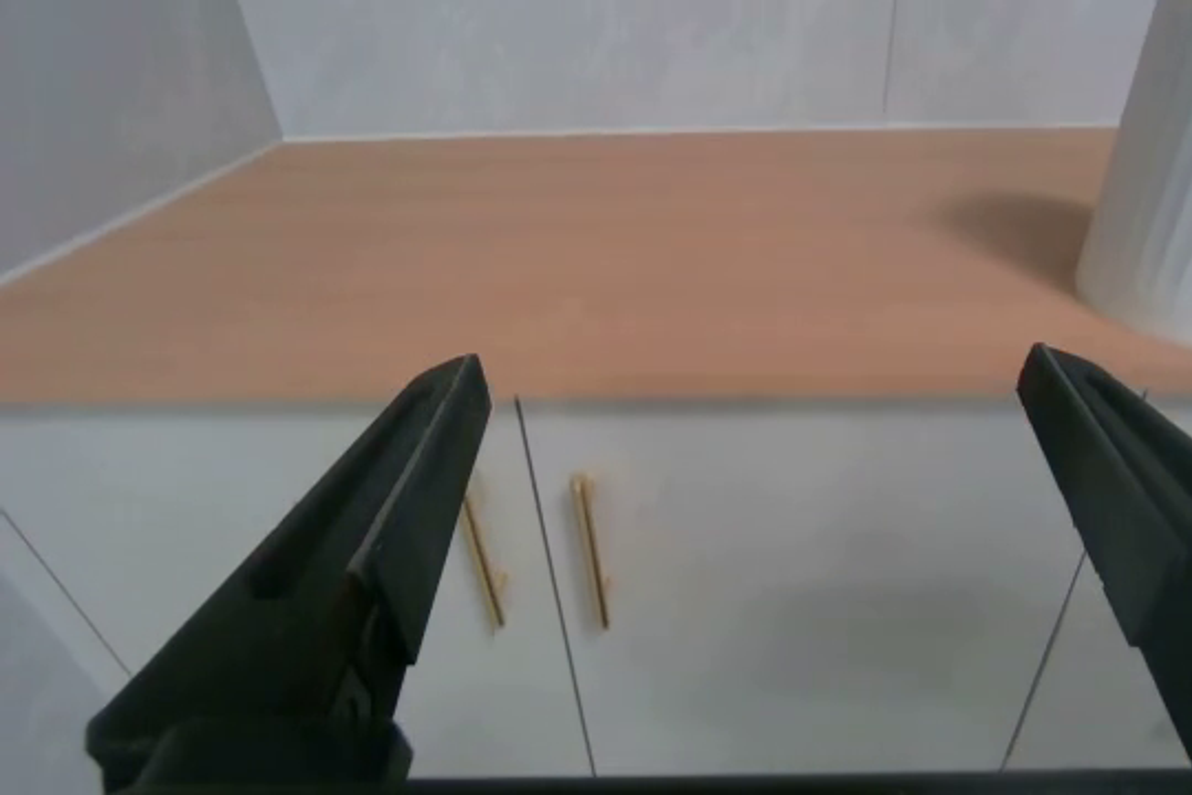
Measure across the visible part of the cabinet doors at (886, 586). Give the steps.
Physical size ~ 38.4 cm
Endpoints: (571, 588), (1065, 586)
Size in pixels = sqrt((1065 - 571)**2 + (588 - 586)**2) = 494 px
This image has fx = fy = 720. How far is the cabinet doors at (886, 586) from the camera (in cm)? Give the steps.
Distance = focal length * physical size / size in pixels = 720 * 38.4 / 494 = 56.0 cm
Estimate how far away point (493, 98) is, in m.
0.881
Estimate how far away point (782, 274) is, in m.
0.524
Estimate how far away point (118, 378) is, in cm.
43.3
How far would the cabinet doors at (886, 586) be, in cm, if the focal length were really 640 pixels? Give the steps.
Distance = focal length * physical size / size in pixels = 640 * 38.4 / 494 = 49.7 cm
